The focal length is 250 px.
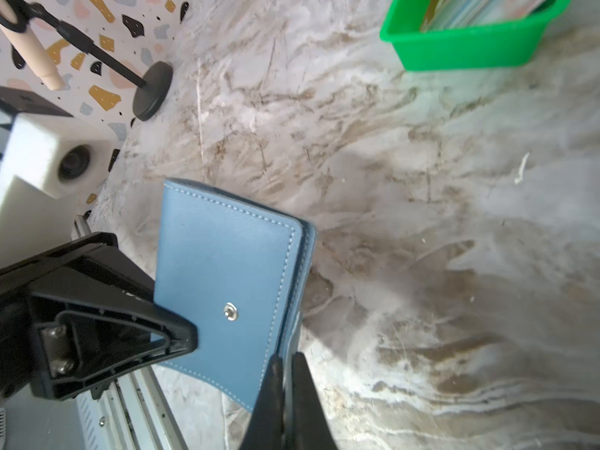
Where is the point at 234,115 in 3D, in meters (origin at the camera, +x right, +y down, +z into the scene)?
(-0.085, -0.132, 0.320)

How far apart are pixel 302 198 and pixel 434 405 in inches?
6.35

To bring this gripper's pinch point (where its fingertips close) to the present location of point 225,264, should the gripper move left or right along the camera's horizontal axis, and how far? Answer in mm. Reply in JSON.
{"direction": "left", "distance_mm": 32}

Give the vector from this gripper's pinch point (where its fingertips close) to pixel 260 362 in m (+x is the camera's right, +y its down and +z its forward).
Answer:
(-0.016, 0.013, 0.028)

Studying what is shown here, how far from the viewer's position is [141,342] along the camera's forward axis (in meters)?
0.143

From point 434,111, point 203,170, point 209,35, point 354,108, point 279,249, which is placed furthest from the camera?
point 209,35

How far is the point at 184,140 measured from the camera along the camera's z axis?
375mm

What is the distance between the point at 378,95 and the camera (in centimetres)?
21.6

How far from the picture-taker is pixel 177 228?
12.4 centimetres

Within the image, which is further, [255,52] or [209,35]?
[209,35]

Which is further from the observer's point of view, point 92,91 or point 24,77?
point 92,91

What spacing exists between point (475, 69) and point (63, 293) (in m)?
0.278

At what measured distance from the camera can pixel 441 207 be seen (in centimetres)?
16.9

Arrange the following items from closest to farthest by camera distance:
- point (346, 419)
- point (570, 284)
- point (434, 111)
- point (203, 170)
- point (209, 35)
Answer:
point (570, 284) → point (346, 419) → point (434, 111) → point (203, 170) → point (209, 35)

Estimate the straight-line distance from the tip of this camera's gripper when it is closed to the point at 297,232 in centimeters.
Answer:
4.8

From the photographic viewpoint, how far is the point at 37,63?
0.364 metres

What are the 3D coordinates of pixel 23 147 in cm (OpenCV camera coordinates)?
(-11.8, -3.1, 10.1)

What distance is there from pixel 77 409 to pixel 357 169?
469 millimetres

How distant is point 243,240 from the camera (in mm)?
113

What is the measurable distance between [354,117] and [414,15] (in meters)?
0.077

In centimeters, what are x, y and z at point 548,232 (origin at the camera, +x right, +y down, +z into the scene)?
(13.1, 0.4, 14.0)

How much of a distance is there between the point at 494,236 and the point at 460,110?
84 mm

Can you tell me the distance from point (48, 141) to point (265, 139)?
196 millimetres

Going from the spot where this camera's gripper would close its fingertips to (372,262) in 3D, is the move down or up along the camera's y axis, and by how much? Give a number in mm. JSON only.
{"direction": "up", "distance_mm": 25}

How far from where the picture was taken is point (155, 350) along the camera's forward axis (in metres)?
0.135

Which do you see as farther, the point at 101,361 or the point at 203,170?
the point at 203,170

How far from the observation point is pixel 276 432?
62 millimetres
